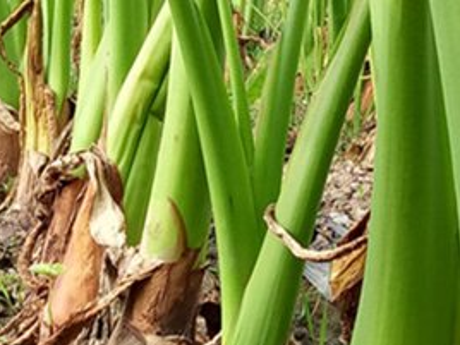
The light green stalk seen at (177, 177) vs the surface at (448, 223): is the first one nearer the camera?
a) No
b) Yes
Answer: a
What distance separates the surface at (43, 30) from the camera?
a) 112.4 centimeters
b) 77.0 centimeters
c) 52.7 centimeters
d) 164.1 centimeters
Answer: d
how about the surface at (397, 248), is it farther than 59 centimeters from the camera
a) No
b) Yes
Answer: b
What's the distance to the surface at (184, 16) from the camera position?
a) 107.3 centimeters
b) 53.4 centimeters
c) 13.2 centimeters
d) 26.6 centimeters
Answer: a
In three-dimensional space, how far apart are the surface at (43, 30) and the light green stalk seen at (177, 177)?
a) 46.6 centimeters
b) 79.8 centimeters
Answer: a
